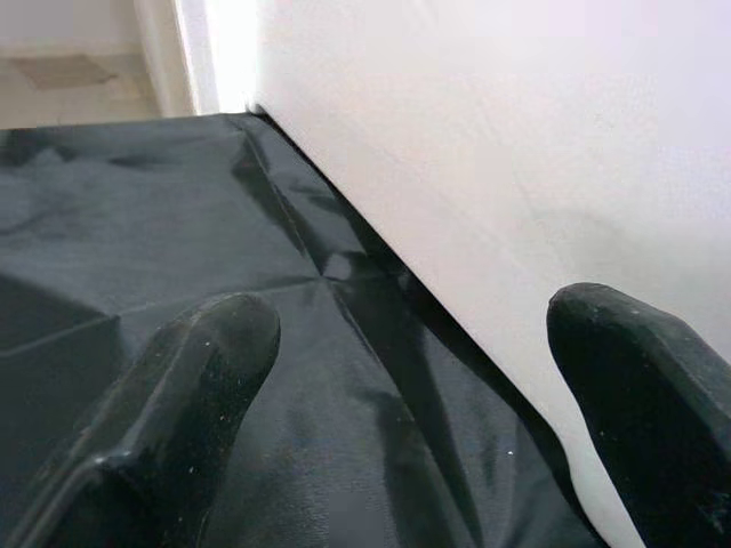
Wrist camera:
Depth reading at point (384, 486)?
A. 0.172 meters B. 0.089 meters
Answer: A. 0.172 meters
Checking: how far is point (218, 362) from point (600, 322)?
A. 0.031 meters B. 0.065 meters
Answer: B. 0.065 meters
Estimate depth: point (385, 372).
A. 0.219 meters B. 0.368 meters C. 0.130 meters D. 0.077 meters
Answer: A. 0.219 meters
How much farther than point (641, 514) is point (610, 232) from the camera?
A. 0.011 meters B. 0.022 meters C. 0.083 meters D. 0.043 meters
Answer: C. 0.083 meters
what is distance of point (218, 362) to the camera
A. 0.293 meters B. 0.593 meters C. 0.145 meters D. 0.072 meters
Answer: D. 0.072 meters
